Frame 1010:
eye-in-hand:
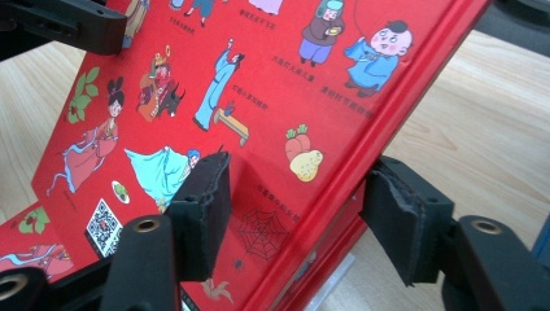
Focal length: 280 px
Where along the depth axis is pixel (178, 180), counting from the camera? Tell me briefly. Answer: Around 10.9 cm.
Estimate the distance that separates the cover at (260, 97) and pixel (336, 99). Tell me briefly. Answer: Somewhere around 2.6 cm.
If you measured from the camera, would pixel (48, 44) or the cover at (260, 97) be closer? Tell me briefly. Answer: Should be the cover at (260, 97).
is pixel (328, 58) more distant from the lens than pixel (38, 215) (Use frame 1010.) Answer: no
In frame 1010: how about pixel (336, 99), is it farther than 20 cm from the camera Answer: no
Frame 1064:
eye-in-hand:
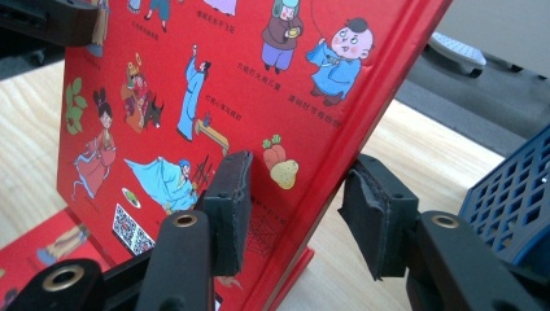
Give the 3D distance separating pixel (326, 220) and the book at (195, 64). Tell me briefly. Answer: About 20.5 cm apart.
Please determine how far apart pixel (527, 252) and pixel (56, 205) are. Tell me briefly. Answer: Around 34.2 cm.
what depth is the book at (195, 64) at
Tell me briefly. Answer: I'd estimate 10.1 cm.
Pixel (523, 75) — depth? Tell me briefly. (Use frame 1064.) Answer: It's 168.8 cm away.
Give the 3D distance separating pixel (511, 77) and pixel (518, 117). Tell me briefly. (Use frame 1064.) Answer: Around 39.5 cm, point to point.
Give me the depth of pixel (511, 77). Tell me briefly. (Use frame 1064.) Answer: I'd estimate 166.6 cm.
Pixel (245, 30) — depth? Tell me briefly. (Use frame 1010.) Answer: Around 9.9 cm.
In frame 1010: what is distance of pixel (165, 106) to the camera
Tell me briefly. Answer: Looks like 13.1 cm.
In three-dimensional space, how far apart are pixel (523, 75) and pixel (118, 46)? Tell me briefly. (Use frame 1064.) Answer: About 225.4 cm, straight-line.
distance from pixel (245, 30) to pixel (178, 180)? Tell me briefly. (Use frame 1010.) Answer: Best guess: 6.1 cm.
